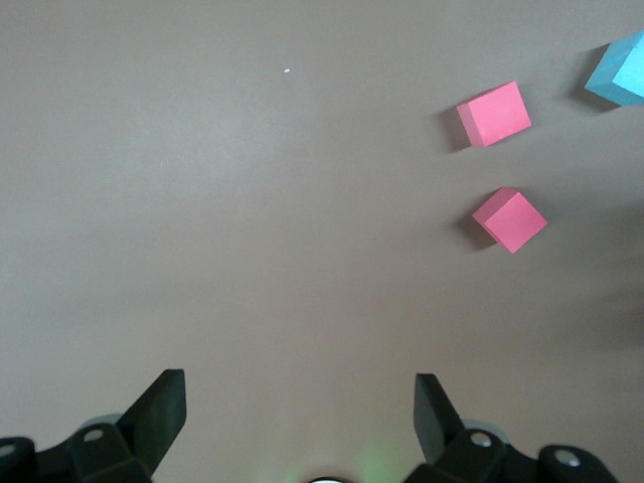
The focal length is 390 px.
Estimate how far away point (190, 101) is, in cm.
56.1
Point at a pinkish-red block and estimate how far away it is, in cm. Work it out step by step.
Position in the image: (495, 115)
Edge pixels: (485, 93), (503, 136)
Apparent size = sqrt((503 - 485)^2 + (136 - 93)^2) = 47 px
True size ≈ 5.8 cm
Depth = focal length * true size / apparent size = 390 * 5.8 / 47 = 48.1 cm
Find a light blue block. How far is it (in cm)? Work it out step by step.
Position in the image: (616, 79)
Edge pixels: (614, 42), (614, 102)
Apparent size = 102 - 42 = 60 px
True size ≈ 7.2 cm
Depth = focal length * true size / apparent size = 390 * 7.2 / 60 = 46.8 cm
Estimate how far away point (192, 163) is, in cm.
58.3
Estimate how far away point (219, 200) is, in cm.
59.5
